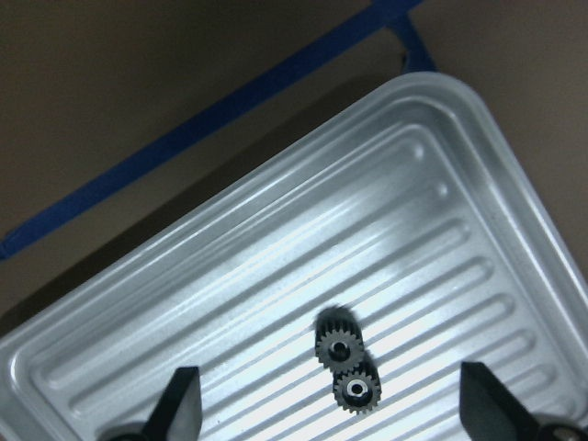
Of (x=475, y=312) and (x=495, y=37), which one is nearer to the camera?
(x=495, y=37)

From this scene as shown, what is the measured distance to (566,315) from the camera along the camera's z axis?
0.633 ft

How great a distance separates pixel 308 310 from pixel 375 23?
127 mm

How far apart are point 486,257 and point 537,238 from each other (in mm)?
22

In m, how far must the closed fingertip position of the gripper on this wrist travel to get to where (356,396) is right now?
0.05

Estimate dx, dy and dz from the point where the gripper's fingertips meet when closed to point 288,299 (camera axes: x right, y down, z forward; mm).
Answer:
(-15, -22, 37)

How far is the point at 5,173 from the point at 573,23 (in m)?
0.25

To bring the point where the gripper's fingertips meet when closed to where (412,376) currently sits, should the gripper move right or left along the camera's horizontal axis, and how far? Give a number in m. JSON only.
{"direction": "right", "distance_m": 0.043}

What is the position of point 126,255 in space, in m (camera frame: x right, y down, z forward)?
(-0.072, 0.014, 0.182)

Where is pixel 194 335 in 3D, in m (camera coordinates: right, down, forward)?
(-0.048, 0.054, 0.202)

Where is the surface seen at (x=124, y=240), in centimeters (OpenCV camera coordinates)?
(-7.9, 0.8, 19.6)

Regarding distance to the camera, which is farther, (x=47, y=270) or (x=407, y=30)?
(x=47, y=270)

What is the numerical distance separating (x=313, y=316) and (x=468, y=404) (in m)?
0.08

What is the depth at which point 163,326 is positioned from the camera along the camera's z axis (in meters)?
0.20

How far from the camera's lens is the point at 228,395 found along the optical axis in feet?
0.68

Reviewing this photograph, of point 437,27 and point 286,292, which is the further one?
point 286,292

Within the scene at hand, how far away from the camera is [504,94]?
17.7 cm

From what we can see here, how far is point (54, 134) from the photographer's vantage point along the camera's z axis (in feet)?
0.61

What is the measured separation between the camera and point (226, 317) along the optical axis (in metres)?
0.20

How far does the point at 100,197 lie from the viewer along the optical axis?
0.19 meters

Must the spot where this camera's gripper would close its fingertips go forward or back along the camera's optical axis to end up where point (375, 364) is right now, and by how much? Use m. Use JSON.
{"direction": "forward", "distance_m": 0.042}

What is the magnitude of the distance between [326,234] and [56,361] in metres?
0.15

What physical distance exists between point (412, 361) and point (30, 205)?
0.19 meters

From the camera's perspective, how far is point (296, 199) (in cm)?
18.7

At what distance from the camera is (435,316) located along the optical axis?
19.6cm
